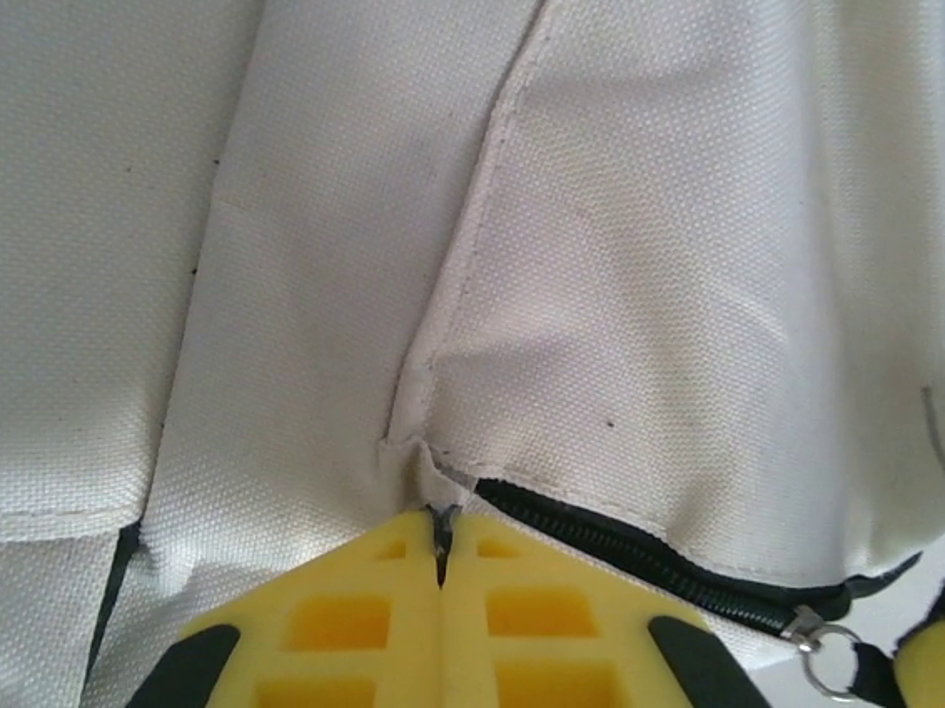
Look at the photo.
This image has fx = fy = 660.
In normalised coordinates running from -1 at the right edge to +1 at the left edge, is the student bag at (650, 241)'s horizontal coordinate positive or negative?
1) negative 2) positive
1) negative
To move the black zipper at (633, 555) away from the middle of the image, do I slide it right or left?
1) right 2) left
1) right
